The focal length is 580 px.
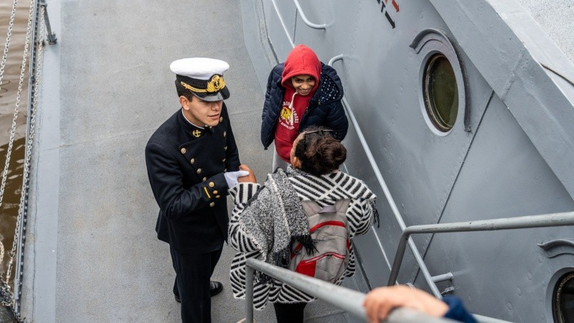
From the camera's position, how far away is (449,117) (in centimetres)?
273

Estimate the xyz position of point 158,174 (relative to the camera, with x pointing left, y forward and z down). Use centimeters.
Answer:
(66, 298, 6)

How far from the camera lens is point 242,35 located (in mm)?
6480

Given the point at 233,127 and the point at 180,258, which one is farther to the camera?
the point at 233,127

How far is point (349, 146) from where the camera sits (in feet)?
13.3

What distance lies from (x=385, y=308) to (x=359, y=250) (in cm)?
303

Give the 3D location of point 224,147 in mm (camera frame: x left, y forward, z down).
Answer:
(363, 3352, -81)

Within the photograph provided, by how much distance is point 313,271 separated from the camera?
2.65 metres

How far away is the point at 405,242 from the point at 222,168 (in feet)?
4.07

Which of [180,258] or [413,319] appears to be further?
[180,258]

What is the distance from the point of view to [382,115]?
3383 millimetres

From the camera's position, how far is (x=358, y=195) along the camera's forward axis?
103 inches

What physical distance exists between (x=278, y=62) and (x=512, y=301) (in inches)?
150

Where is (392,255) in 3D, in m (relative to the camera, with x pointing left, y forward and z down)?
(-0.63, 3.46, 0.56)

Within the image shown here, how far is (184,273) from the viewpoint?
11.3 ft

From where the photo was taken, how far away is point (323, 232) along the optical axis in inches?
102

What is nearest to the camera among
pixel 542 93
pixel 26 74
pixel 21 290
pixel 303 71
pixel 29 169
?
pixel 542 93

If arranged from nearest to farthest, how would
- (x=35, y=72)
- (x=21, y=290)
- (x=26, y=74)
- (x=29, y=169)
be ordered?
(x=21, y=290) < (x=29, y=169) < (x=35, y=72) < (x=26, y=74)

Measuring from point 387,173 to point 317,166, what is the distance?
101 cm

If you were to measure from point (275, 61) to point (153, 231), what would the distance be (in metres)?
2.23

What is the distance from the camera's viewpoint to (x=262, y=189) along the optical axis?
2629 mm

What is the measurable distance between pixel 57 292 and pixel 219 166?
163 cm

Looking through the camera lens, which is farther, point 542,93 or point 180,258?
point 180,258
